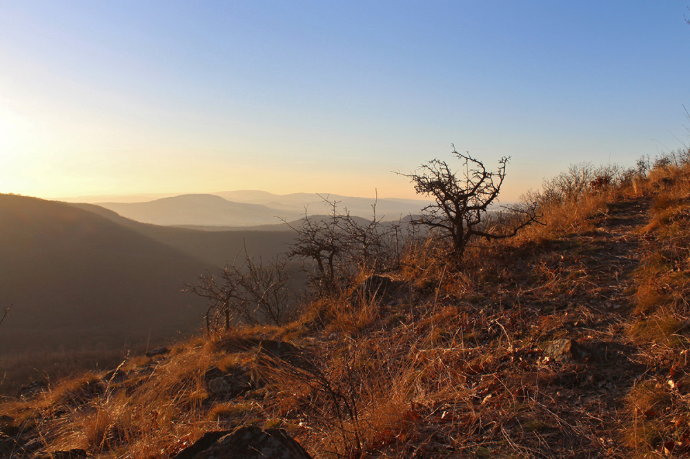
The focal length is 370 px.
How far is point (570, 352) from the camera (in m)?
2.848
